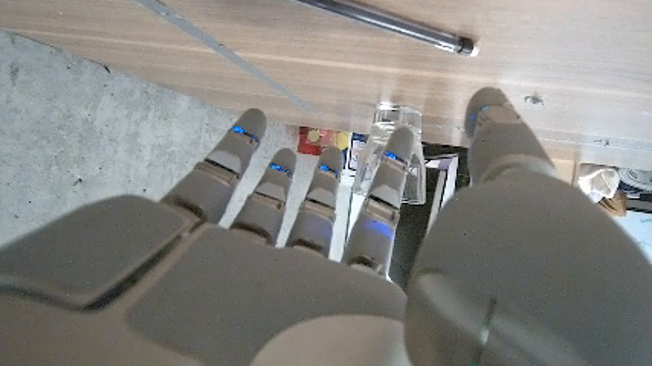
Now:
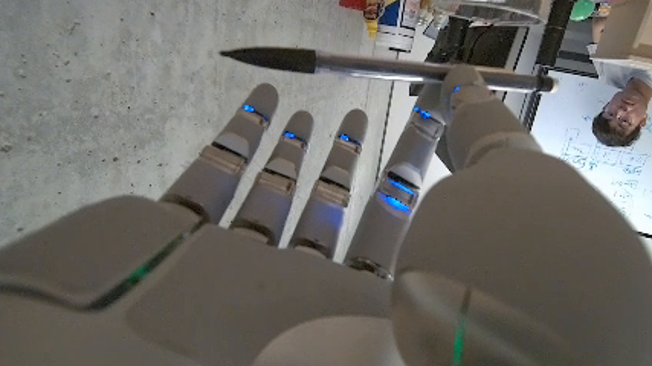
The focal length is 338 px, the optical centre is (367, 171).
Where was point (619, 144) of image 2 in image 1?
hidden
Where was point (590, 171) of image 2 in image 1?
hidden
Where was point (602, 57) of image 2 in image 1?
hidden
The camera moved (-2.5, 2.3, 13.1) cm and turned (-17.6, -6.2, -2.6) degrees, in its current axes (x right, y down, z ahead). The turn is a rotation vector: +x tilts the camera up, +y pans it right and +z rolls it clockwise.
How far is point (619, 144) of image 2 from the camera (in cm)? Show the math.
Same point in image 1: hidden, so can't triangulate
Depth ≈ 154.0 cm
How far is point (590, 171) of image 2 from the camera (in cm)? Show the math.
Same point in image 1: hidden, so can't triangulate
Depth ≈ 200.7 cm
